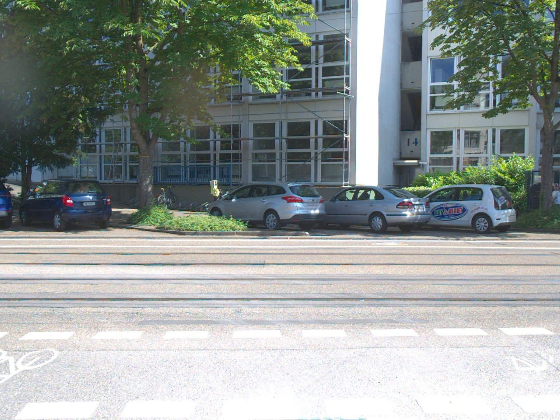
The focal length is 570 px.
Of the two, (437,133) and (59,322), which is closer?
(59,322)

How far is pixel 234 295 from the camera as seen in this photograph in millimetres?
7518

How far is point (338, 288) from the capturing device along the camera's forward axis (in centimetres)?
791

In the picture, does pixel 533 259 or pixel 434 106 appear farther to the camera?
pixel 434 106

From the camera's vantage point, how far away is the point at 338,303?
7031 millimetres

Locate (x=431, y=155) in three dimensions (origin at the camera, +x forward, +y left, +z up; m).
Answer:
(30.77, -8.31, 2.84)

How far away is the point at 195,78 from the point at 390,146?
1407cm

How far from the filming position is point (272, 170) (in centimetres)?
2753

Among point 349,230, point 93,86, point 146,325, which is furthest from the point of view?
point 93,86

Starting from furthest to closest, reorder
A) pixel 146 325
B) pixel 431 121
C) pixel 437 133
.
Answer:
pixel 437 133
pixel 431 121
pixel 146 325

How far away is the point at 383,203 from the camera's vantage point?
1714cm

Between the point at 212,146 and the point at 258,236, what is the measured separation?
533 inches

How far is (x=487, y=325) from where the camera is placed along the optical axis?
20.0ft

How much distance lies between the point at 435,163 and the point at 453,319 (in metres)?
28.3

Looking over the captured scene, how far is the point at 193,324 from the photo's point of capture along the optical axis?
6.18 m

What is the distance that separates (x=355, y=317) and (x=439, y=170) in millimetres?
23972

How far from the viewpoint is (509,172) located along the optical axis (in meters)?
24.2

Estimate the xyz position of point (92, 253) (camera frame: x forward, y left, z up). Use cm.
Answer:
(1196, 393, -86)

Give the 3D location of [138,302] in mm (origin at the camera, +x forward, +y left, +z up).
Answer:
(7129, 1768, -1109)

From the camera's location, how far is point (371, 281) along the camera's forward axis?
28.1 ft

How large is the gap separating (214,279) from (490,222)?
11.1 meters

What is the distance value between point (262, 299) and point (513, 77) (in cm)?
1743

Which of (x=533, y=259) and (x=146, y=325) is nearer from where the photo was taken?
(x=146, y=325)
